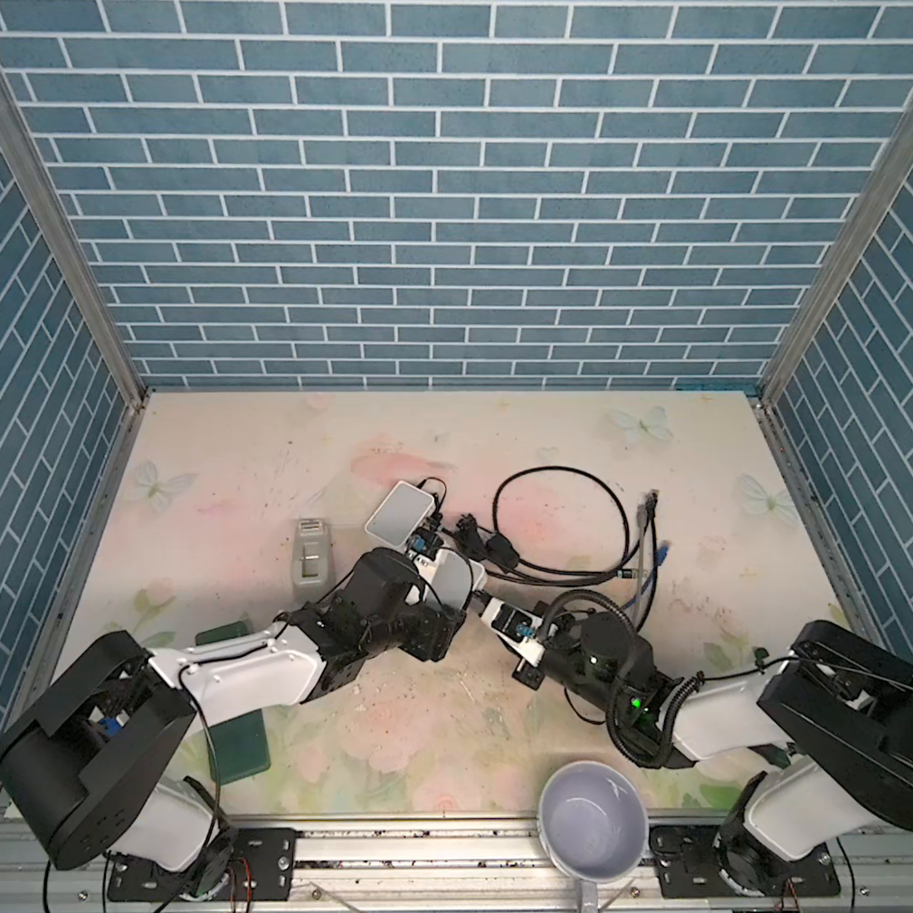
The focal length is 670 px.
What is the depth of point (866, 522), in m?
1.02
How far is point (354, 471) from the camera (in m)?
1.12
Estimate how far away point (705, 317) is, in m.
1.16
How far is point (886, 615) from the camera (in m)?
0.97
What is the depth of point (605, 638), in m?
0.69
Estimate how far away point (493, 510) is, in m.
1.07
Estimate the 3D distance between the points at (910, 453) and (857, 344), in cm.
20.5
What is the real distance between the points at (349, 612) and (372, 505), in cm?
38.5
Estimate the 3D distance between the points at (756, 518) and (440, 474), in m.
0.52
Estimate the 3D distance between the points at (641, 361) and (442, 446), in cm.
41.2
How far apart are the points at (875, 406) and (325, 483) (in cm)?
85.5
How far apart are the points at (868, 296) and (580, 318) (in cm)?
43.1
